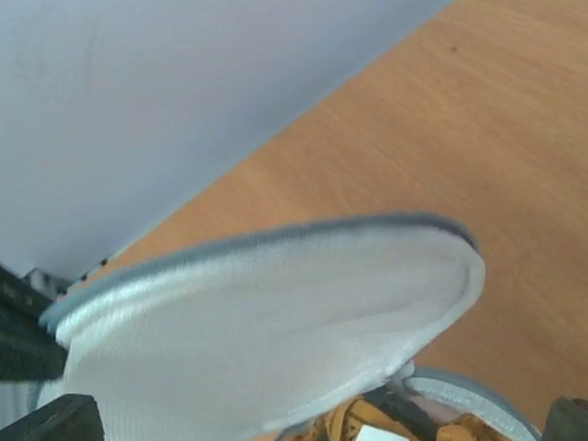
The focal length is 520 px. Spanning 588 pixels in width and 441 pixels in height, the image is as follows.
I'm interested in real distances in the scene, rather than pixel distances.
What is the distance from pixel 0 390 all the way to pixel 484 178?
514 millimetres

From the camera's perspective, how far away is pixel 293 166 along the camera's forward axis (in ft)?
1.78

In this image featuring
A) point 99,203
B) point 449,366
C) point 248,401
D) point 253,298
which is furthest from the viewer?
point 99,203

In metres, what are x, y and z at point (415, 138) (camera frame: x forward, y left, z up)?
(0.482, -0.113, 0.076)

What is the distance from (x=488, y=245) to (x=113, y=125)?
1.376 feet

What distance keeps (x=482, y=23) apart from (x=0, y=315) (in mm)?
534

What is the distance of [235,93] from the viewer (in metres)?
0.62

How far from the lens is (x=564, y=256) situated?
34.6 centimetres

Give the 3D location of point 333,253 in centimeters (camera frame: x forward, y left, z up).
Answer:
(11.9, -0.9, -0.8)

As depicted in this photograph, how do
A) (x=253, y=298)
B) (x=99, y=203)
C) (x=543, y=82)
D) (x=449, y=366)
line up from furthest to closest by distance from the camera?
(x=99, y=203)
(x=543, y=82)
(x=449, y=366)
(x=253, y=298)

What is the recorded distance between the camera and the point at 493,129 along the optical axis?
1.454 ft

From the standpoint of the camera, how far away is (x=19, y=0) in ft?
1.59

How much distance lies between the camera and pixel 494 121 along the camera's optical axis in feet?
1.47

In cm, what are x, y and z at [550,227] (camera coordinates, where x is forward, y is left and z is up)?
(36.4, -18.4, -0.5)

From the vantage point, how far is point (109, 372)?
0.14 meters

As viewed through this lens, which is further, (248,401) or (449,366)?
(449,366)

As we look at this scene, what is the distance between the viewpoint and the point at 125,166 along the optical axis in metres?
0.62

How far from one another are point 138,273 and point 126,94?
49.7 centimetres

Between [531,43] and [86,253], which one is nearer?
[531,43]

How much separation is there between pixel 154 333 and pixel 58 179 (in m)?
0.53

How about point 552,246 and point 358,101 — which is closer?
point 552,246

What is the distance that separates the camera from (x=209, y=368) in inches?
6.17

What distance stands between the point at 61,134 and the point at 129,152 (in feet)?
0.24
